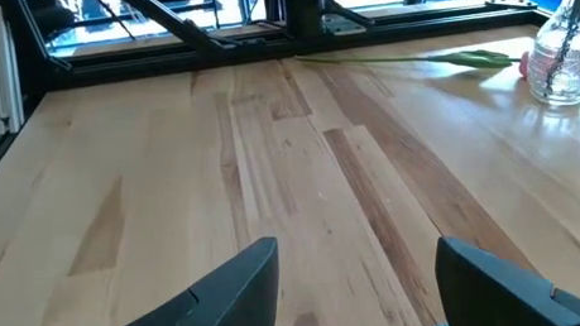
Could you estimate how much farther the point at column 126, row 100 is from the camera than the point at column 169, row 257?
1) 23.2 centimeters
2) 11.0 centimeters
3) 5.2 centimeters
4) 2.5 centimeters
=> 1)
Seen from the camera, which is farther off, the point at column 320, row 82 or the point at column 484, row 224?
1) the point at column 484, row 224
2) the point at column 320, row 82
=> 2)
Measure how far the point at column 33, row 65 and the point at column 42, row 92 are from each other.
1) 1.3 centimeters
2) 2.1 centimeters
3) 6.0 centimeters
4) 3.6 centimeters
=> 4)
